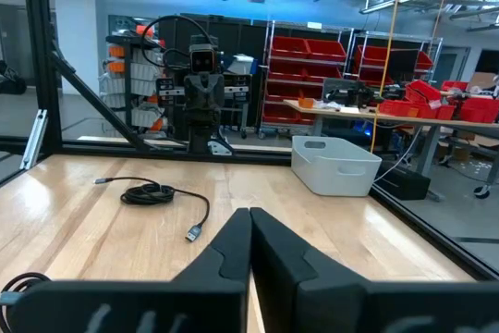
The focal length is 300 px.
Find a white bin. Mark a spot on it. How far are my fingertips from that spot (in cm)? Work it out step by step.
Where the fingertips would meet: at (247, 219), depth: about 10.9 cm
White bin: at (334, 166), depth: about 56.7 cm
Ahead = object depth - fingertip depth = 56.7 - 10.9 = 45.8 cm
Right of the fingertips: about 21.0 cm
Down from the fingertips: about -2.1 cm
Total distance = sqrt(ahead^2 + right^2 + down^2) = sqrt(45.8^2 + 21.0^2 + (-2.1)^2) = 50.4 cm
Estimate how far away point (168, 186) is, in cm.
55.5
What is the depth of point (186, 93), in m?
0.56
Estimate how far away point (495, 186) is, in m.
3.29
